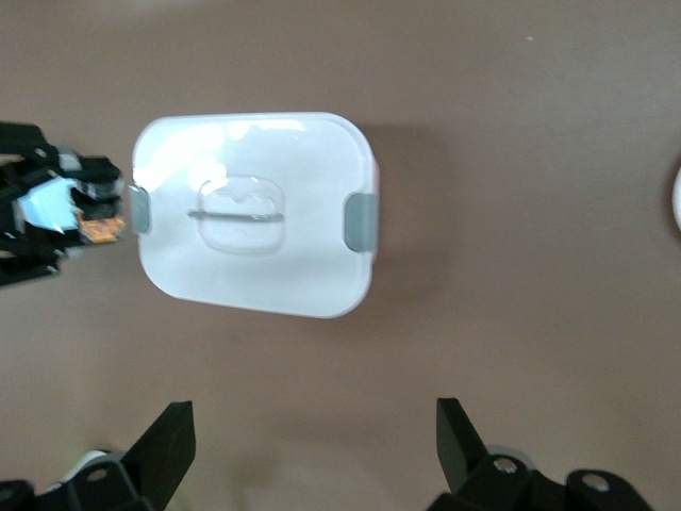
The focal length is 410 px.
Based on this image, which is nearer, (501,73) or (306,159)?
(306,159)

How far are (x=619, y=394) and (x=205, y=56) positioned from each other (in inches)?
30.98

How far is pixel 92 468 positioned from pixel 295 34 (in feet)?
2.061

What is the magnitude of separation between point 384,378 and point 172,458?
1.820 feet

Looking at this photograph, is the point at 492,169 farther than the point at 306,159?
Yes

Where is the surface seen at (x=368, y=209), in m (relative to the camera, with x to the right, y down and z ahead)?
(0.029, -0.053, 0.456)

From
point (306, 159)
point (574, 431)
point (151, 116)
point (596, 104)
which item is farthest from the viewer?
point (151, 116)

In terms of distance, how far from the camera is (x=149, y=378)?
0.821 meters

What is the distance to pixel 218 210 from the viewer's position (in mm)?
525

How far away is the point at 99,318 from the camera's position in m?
0.837

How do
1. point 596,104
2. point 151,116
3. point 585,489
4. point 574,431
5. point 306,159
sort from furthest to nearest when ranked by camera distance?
1. point 151,116
2. point 574,431
3. point 596,104
4. point 306,159
5. point 585,489

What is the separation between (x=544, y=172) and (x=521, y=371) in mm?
277

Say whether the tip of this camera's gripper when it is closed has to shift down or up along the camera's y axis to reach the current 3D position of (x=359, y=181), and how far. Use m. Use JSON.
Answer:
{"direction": "up", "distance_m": 0.143}

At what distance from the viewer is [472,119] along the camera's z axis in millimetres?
549

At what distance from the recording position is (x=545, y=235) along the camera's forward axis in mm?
546

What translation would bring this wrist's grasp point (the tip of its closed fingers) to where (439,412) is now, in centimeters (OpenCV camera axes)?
(4.5, -0.6, -2.1)

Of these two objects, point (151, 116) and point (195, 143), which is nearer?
point (195, 143)

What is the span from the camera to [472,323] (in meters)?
0.596

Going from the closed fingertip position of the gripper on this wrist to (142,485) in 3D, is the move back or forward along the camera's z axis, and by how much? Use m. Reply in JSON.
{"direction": "back", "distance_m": 0.052}

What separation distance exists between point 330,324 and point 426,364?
0.534 ft

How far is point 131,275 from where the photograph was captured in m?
0.787

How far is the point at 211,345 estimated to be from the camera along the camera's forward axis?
2.476 feet

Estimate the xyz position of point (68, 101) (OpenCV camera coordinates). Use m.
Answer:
(-0.513, -0.291, 0.762)

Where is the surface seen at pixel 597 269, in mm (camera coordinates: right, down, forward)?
(332, 17, 533)

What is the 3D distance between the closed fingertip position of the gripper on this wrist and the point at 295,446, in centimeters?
64.1

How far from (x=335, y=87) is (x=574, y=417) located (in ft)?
1.905

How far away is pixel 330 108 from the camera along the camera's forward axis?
1.991 feet
